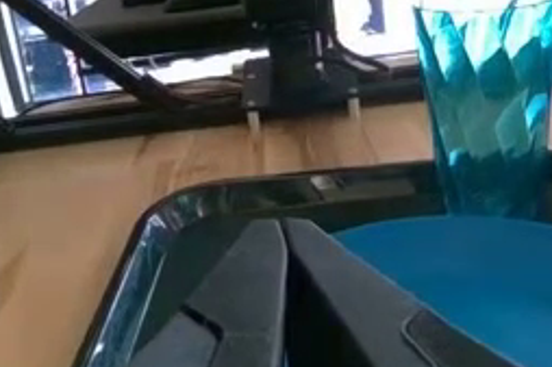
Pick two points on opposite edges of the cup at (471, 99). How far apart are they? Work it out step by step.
Real span ≈ 7.7 cm
Edges: (427, 99), (550, 99)
Apparent span = 550 − 427 = 123 px
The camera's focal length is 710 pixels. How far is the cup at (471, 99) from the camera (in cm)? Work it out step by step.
Depth = focal length × real span ÷ apparent span = 710 × 7.7 ÷ 123 = 44.4 cm
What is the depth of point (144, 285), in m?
0.461
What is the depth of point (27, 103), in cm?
88.7
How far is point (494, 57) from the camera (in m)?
0.441
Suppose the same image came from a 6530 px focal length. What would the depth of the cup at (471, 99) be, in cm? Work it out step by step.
Depth = focal length × real span ÷ apparent span = 6530 × 7.7 ÷ 123 = 408.8 cm
